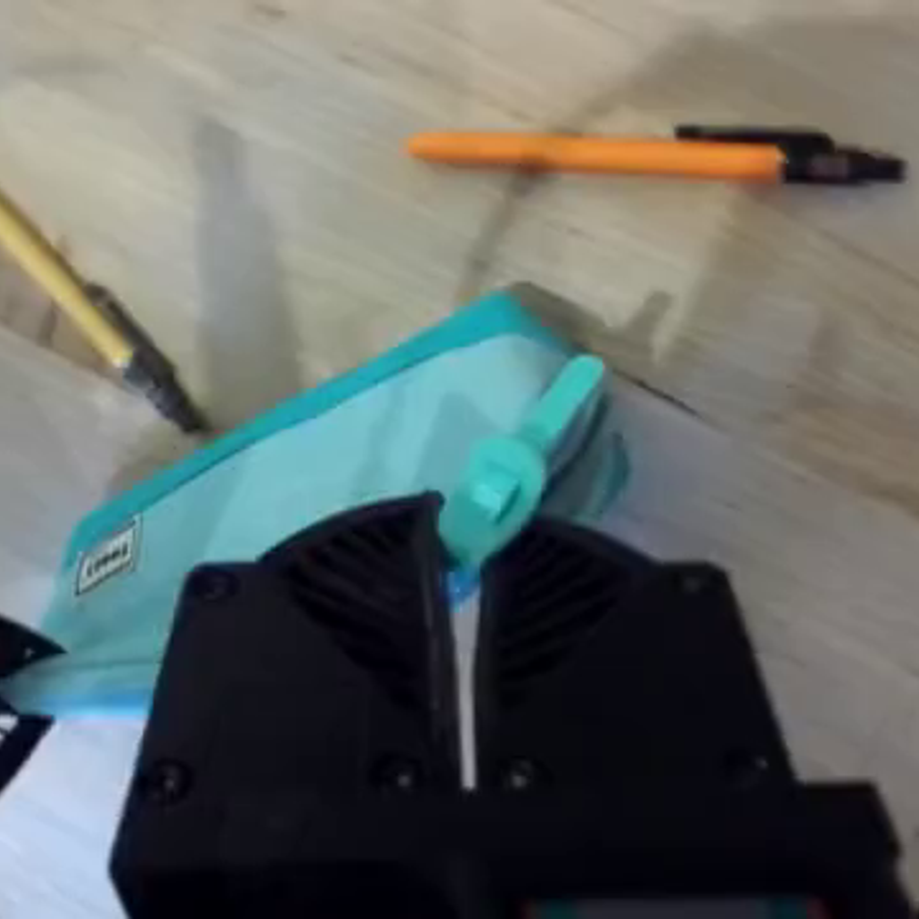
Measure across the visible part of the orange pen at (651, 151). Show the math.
Physical size ≈ 14.5 cm
Opposite edges: (407, 145), (897, 159)
Apparent size = sqrt((897 - 407)^2 + (159 - 145)^2) = 490 px
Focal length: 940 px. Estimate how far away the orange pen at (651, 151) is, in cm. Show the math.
Depth = focal length * physical size / apparent size = 940 * 14.5 / 490 = 27.8 cm
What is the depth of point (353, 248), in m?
0.317
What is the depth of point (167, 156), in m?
0.325
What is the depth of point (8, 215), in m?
0.340
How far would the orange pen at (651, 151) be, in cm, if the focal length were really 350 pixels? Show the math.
Depth = focal length * physical size / apparent size = 350 * 14.5 / 490 = 10.4 cm
